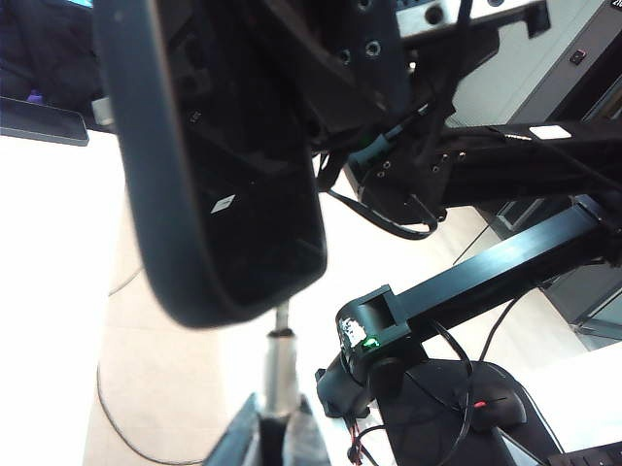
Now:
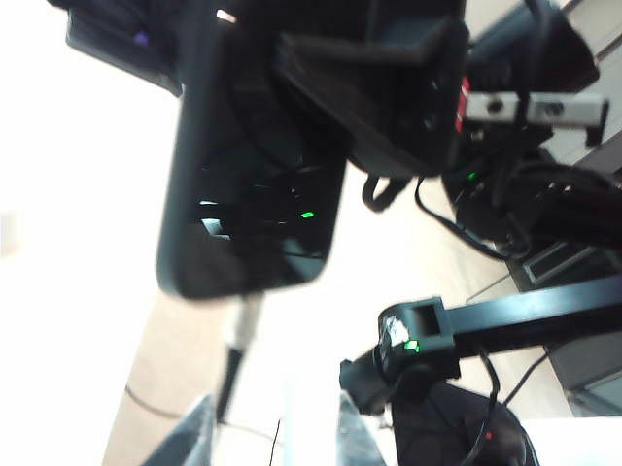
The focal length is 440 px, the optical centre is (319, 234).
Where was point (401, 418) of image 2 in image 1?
[391, 412]
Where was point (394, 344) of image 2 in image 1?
[353, 345]
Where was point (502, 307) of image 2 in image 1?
[450, 278]
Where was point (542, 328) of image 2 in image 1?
[492, 289]
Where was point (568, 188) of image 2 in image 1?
[462, 153]
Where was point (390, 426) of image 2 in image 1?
[381, 425]
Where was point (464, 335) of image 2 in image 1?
[417, 318]
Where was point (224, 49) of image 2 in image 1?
moved
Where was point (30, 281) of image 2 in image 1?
out of view
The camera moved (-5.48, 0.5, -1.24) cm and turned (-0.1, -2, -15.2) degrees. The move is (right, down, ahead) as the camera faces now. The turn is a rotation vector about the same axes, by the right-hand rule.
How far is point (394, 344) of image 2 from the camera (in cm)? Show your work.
Match in image 1: (353, 345)
Lens distortion: small
Without the rotation = (353, 345) rotated by (0.1, 2, 15.2) degrees = (338, 351)
Shift in x = 338 - 394 = -56 px
Pixels from centre = 338 - 319 = 19 px
Depth = (focal length * move right - pixels from centre * move ahead) / shift = (440 * (-5.48) - 19 * (-1.24)) / (-56) = (-2411.2 - (-23.56)) / (-56) = -2387.64 / (-56) = 42.6 cm
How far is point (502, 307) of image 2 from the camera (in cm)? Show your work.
Match in image 1: (450, 278)
Lens distortion: small
Without the rotation = (450, 278) rotated by (0.1, 2, 15.2) degrees = (450, 313)
Shift in x = 450 - 502 = -52 px
Pixels from centre = 450 - 319 = 131 px
Depth = (focal length * move right - pixels from centre * move ahead) / shift = (440 * (-5.48) - 131 * (-1.24)) / (-52) = (-2411.2 - (-162.44)) / (-52) = -2248.76 / (-52) = 43.2 cm
